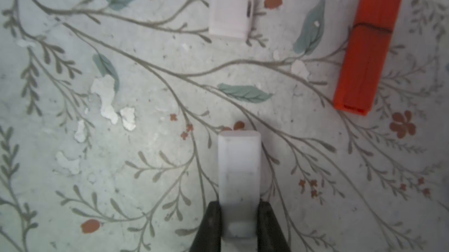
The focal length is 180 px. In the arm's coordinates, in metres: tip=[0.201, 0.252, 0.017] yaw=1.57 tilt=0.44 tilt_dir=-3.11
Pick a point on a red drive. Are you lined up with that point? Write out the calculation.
Red drive: at (367, 53)
Spot straight below the gripper: (240, 213)
Error right in the image ~ 0.059 m
Error up in the image ~ 0.075 m
Image right, in the arm's axes = (cos(yaw), sin(yaw)) = (cos(1.57), sin(1.57)) = (0.001, 1.000)
Image up, in the arm's axes = (-sin(yaw), cos(yaw)) = (-1.000, 0.001)
Move = error right * image right + error up * image up = 0.059 * (0.001, 1.000) + 0.075 * (-1.000, 0.001) = (-0.075, 0.059) m
New position = tip + move = (0.201, 0.252) + (-0.075, 0.059) = (0.126, 0.311) m
Distance to move = sqrt((-0.075)**2 + 0.059**2) = 0.095 m
Lined up (within 0.02 m)? 0.095 >= 0.02, so no
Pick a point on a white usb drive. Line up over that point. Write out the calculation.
White usb drive: at (238, 169)
Spot straight below the gripper: (240, 213)
Error right in the image ~ -0.001 m
Error up in the image ~ 0.024 m
Image right, in the arm's axes = (cos(yaw), sin(yaw)) = (cos(1.57), sin(1.57)) = (0.001, 1.000)
Image up, in the arm's axes = (-sin(yaw), cos(yaw)) = (-1.000, 0.001)
Move = error right * image right + error up * image up = -0.001 * (0.001, 1.000) + 0.024 * (-1.000, 0.001) = (-0.024, -0.001) m
New position = tip + move = (0.201, 0.252) + (-0.024, -0.001) = (0.177, 0.251) m
Distance to move = sqrt((-0.024)**2 + (-0.001)**2) = 0.024 m
Lined up before moving (within 0.02 m)? 0.024 >= 0.02, so no
